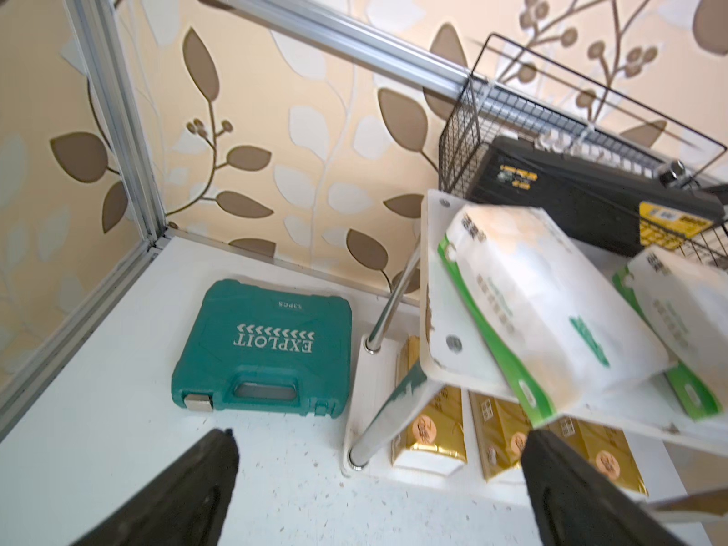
How far should you strafe to line up with the soft white pack at pixel (572, 344)? Reply in plain English.
Taken left-right from the claw, the soft white pack at pixel (572, 344) is located 10.1cm to the right.
Q: how far are the fingertips from the green tool case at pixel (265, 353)? Reply in plain English.
Right now, the green tool case is 41.2cm from the gripper tips.
Along the gripper's pointing direction, how far is the fingertip plane from the soft white pack at pixel (572, 344)? Reply in plain English.
In the gripper's forward direction, the gap from the tips to the soft white pack at pixel (572, 344) measures 6.6cm.
